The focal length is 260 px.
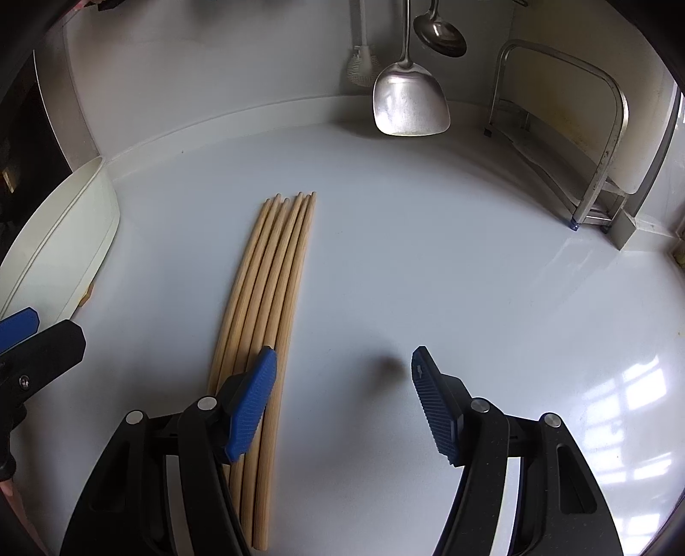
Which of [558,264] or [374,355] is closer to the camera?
[374,355]

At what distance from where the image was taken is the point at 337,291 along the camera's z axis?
153mm

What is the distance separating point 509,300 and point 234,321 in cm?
16.6

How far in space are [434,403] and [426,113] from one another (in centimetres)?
29.5

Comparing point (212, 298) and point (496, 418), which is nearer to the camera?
point (496, 418)

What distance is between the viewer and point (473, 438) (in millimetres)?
63

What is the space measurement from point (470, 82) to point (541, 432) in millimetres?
420

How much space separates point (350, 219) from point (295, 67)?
26.1 centimetres

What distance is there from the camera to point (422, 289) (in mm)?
152

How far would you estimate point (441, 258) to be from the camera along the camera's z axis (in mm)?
165

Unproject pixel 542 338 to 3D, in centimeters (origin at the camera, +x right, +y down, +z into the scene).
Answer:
(12.3, 2.9, 12.7)

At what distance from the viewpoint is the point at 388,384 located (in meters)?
0.12

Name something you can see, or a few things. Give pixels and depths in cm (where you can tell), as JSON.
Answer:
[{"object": "white brush", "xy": [362, 64]}, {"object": "metal rack", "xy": [600, 141]}, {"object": "white oval tub", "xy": [56, 248]}, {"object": "steel spatula", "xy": [408, 102], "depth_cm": 23.1}]

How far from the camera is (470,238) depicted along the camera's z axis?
0.17 metres

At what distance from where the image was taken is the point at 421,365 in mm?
102

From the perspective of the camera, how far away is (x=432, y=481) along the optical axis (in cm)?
9.1

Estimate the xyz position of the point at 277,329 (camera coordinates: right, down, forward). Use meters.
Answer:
(-0.036, 0.021, 0.136)

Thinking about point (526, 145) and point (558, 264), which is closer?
point (558, 264)
